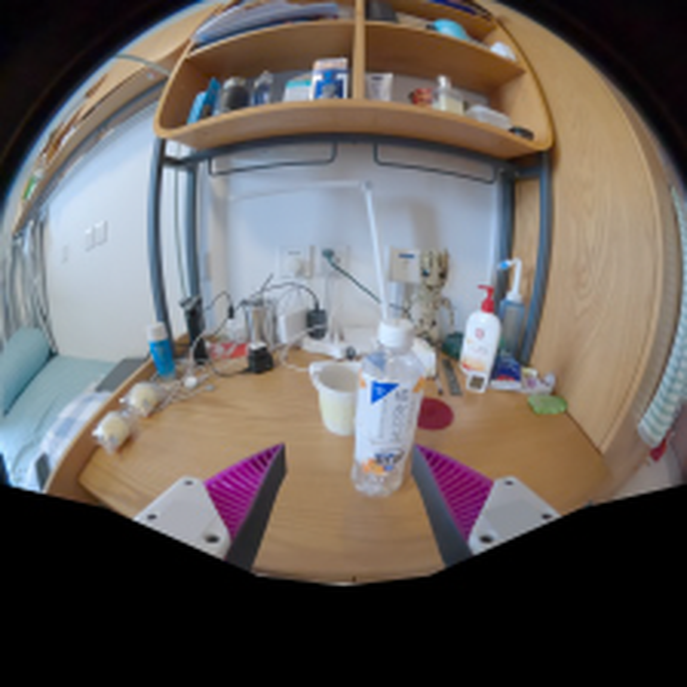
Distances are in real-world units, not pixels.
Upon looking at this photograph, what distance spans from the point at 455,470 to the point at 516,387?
456 mm

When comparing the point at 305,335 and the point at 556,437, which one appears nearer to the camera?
the point at 556,437

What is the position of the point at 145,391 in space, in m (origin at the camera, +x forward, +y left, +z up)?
(0.375, 0.358, -0.088)

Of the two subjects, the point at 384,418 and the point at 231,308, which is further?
the point at 231,308

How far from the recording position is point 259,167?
1.498ft

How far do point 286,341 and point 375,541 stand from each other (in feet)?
1.51

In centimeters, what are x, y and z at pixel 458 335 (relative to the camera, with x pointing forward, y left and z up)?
(65.1, -29.3, 1.6)

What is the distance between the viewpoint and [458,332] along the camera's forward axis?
67.1 centimetres

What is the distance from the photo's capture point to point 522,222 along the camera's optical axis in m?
0.53

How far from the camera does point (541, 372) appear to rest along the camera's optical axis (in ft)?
1.61

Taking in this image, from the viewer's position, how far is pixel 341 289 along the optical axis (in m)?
0.69

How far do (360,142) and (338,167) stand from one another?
140 millimetres

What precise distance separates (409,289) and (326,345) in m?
0.26

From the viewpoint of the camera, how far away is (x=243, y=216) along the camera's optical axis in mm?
609

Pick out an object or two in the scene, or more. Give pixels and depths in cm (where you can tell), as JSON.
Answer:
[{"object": "clear water bottle", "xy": [384, 409]}, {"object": "wooden desk", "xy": [185, 430], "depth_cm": 36.1}, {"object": "white cup", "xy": [338, 397], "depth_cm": 34.6}]

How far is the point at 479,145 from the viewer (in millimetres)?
395

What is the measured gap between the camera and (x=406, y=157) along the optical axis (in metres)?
0.56
